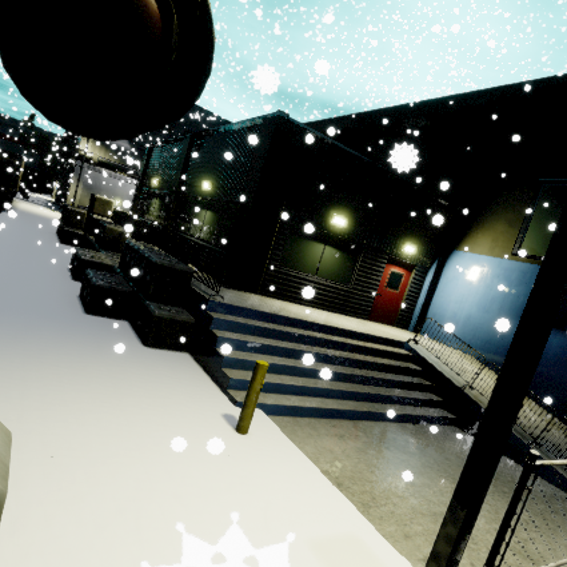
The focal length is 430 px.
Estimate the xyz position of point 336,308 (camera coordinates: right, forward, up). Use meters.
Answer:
(1.89, 14.76, -0.92)

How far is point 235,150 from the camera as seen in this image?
48.7 ft

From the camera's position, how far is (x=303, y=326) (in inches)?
429

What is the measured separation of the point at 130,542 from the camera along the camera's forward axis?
12.1 feet

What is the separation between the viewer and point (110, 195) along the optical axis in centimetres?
4526

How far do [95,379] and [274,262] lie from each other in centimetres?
721

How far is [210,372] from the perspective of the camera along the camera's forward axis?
341 inches

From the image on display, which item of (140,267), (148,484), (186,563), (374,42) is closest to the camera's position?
(186,563)

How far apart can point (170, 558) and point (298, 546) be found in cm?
134

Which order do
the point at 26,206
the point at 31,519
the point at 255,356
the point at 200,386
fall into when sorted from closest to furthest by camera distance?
the point at 31,519, the point at 200,386, the point at 255,356, the point at 26,206

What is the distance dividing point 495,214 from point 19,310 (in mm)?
14846

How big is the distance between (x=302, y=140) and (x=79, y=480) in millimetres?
10595

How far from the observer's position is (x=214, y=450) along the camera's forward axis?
3.90 meters

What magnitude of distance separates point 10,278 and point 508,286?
15.2m

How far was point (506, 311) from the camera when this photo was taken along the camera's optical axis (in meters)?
14.0

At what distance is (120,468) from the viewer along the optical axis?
473 centimetres

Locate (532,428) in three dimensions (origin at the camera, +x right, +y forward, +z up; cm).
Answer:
(632, 1031, -369)

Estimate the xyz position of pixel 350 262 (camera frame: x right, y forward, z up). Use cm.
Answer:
(234, 1477, 70)

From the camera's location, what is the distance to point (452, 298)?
1589 centimetres

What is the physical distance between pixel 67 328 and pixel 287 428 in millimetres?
5139

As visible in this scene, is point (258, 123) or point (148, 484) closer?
point (148, 484)

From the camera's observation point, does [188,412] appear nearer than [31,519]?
No
